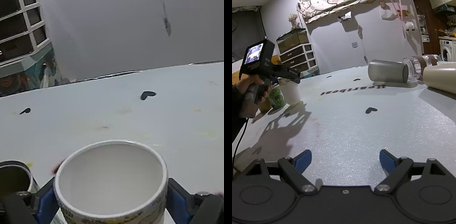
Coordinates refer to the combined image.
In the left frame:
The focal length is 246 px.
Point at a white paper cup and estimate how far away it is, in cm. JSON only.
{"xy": [113, 197], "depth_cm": 13.3}
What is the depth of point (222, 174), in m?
0.242
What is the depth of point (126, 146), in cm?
14.1
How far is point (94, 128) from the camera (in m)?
0.374
